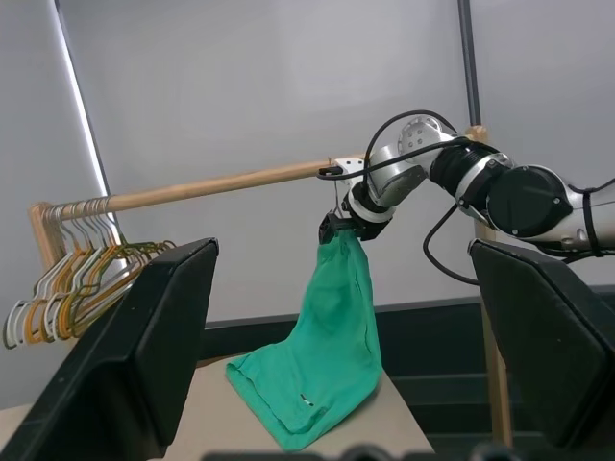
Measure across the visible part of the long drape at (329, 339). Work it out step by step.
True size ≈ 23.1 cm
Endpoints: (264, 426), (371, 284)
Apparent size = √((371 − 264)² + (426 − 284)²) = 178 px
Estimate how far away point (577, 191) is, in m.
0.326
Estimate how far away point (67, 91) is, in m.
1.038
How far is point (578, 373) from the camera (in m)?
0.065
